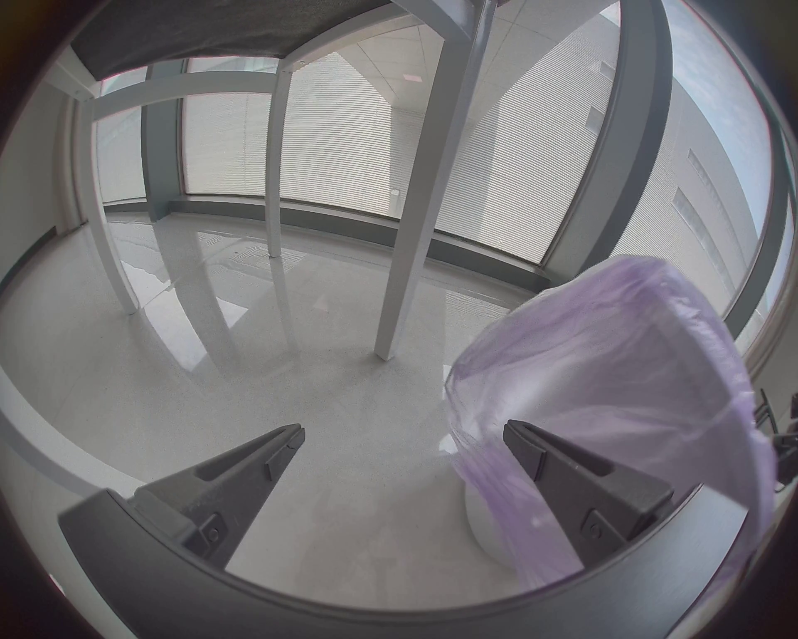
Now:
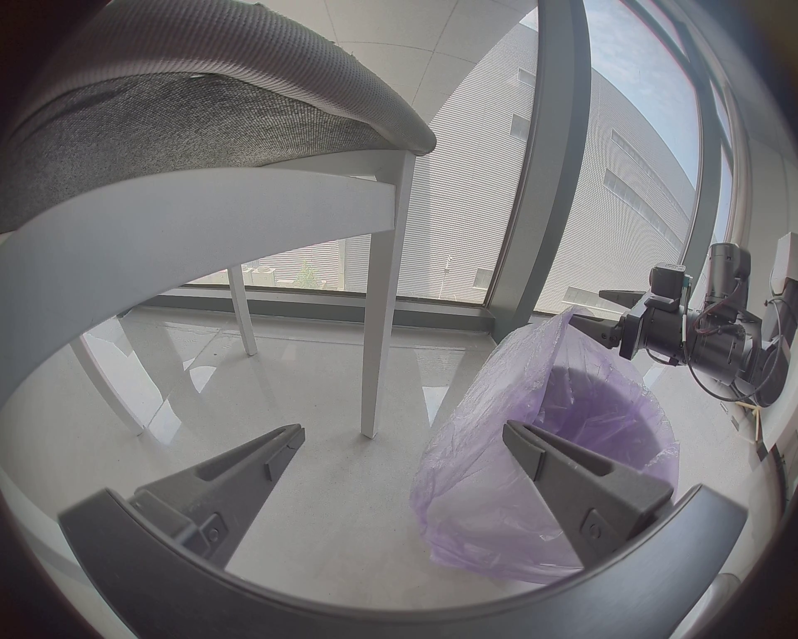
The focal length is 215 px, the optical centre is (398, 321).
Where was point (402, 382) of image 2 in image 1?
[434, 314]
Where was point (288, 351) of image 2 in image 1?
[314, 261]
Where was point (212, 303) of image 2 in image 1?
[245, 210]
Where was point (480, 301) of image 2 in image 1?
[536, 260]
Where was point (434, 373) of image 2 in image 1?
[472, 316]
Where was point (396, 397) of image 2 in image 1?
[425, 326]
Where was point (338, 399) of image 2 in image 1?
[356, 312]
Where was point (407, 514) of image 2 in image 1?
[407, 466]
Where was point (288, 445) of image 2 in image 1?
on the gripper
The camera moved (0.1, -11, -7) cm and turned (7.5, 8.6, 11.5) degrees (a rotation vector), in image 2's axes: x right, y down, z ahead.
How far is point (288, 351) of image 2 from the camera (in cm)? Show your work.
Match in image 1: (314, 261)
Lens distortion: too large to triangulate
Estimated depth: about 51.9 cm
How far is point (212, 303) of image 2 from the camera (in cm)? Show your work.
Match in image 1: (245, 210)
Lens distortion: too large to triangulate
Estimated depth: about 57.8 cm
